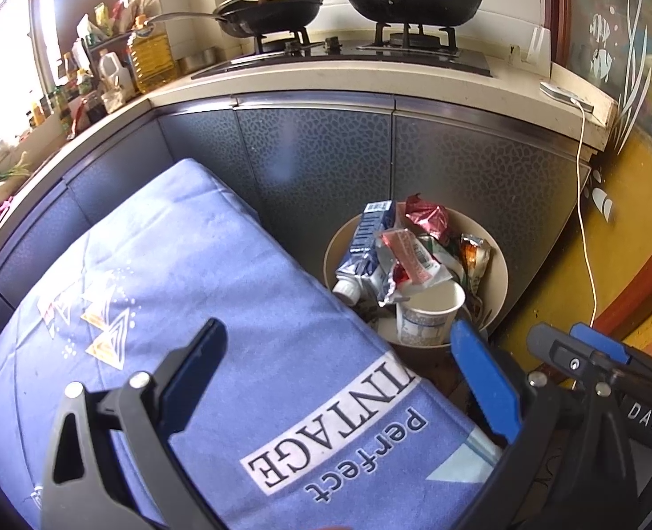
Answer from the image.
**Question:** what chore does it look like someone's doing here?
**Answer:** maybe dealing with the trash

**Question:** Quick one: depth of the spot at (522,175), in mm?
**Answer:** 367 millimeters

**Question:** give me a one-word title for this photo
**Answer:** kitchen

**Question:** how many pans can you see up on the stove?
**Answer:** two pans

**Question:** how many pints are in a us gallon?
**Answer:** there are 8 pints in a us gallon.

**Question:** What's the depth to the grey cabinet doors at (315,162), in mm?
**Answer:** 580 millimeters

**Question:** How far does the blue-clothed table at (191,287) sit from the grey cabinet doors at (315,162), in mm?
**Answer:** 426 millimeters

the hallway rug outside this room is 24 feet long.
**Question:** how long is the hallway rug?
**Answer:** the hallway rug is 24 feet long.

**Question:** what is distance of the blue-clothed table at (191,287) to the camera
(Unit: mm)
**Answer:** 256 millimeters

